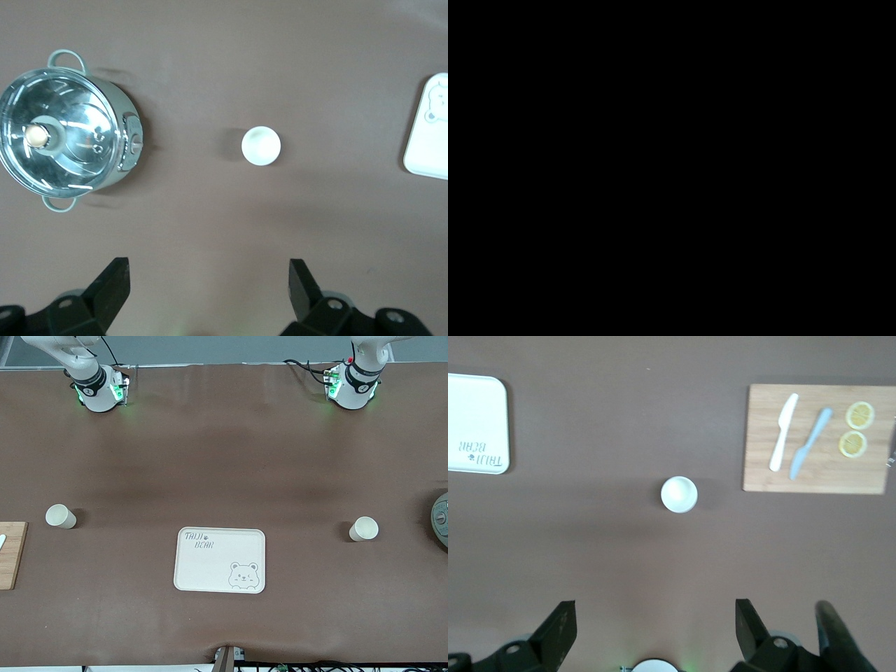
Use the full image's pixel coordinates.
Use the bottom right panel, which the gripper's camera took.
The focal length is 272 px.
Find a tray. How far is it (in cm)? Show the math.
Location: (476, 424)
Opposite edges: (479, 376), (479, 472)
Apparent size = 472 - 376 = 96 px
Physical size ~ 22.1 cm
Distance = focal length * physical size / apparent size = 272 * 22.1 / 96 = 62.6 cm
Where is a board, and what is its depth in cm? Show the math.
Location: (817, 438)
Opposite edges: (818, 492), (820, 386)
Apparent size = sqrt((820 - 818)**2 + (492 - 386)**2) = 106 px
Physical size ~ 24.1 cm
Distance = focal length * physical size / apparent size = 272 * 24.1 / 106 = 61.8 cm
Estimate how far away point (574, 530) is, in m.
0.68
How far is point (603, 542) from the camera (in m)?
0.69
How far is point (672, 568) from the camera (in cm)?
69.8
